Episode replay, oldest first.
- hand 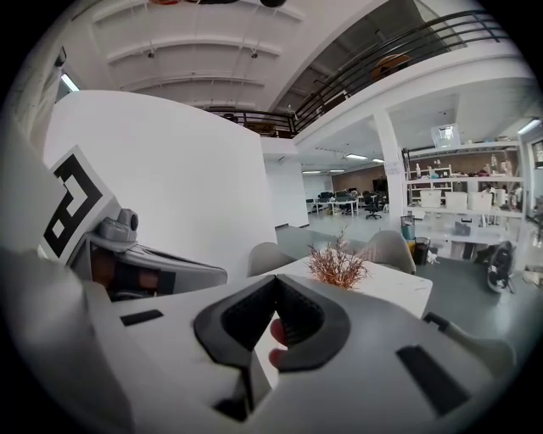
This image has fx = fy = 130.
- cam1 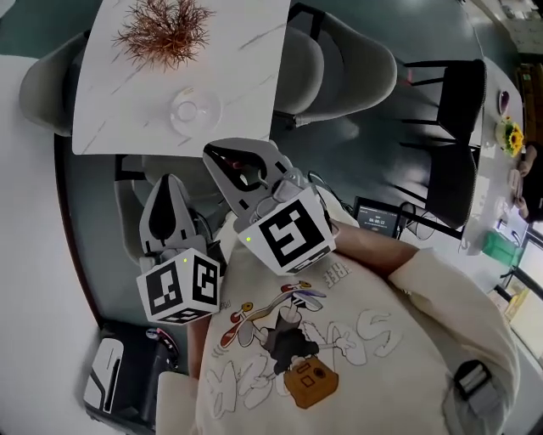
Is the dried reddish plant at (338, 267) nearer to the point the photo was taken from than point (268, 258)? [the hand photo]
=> yes
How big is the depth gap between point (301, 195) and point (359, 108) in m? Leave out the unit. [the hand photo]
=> 3.28
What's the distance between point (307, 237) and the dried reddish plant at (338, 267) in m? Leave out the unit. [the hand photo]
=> 3.22
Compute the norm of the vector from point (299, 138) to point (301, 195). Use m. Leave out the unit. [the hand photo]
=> 2.19
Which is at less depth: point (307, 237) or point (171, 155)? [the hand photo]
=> point (171, 155)
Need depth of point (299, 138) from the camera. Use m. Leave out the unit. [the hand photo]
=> 3.18
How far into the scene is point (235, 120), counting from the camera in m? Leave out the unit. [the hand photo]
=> 2.98
